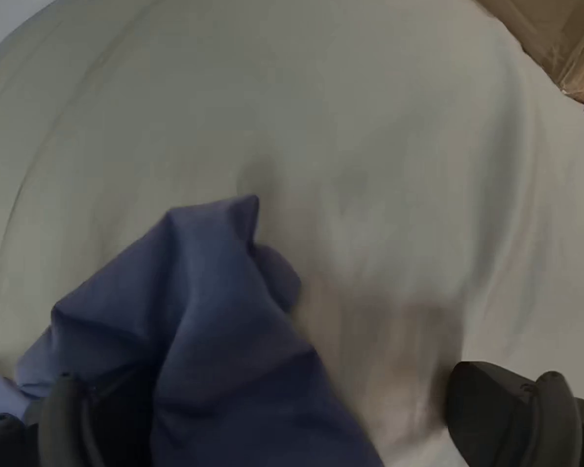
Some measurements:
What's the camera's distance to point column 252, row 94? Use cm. 11.4 centimeters
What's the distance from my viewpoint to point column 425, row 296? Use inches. 3.3 inches
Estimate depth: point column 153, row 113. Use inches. 4.5 inches
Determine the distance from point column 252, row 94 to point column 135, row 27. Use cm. 13.7 centimeters
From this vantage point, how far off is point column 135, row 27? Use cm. 14.8 centimeters
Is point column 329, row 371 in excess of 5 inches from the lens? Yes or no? no
